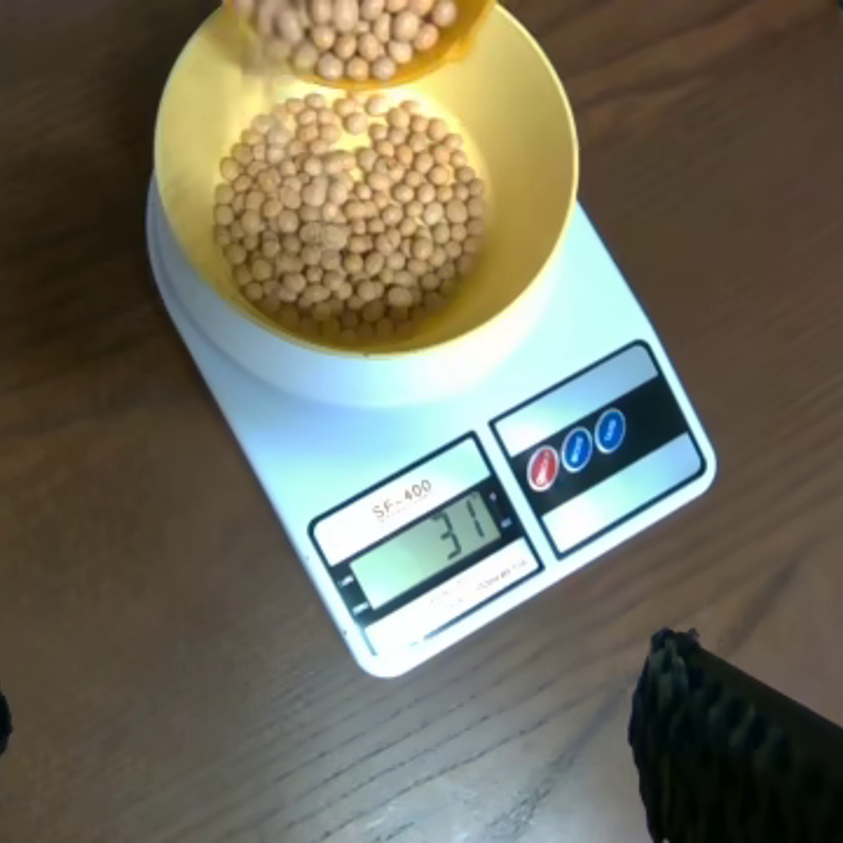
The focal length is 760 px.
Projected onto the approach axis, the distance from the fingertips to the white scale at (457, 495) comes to 155 millimetres.
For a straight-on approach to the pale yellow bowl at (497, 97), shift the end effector 56 millimetres right and 59 millimetres up.
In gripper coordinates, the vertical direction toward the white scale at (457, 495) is down.
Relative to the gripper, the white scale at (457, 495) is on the right.
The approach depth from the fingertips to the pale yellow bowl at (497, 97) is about 186 millimetres.
